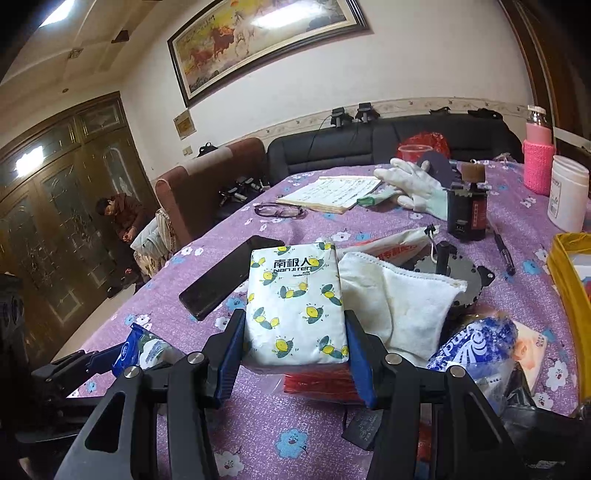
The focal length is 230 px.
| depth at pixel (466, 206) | 208 mm |
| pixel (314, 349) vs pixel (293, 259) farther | Pixel (293, 259) |
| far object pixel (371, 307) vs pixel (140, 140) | Pixel (140, 140) |
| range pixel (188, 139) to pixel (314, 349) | 2722 mm |
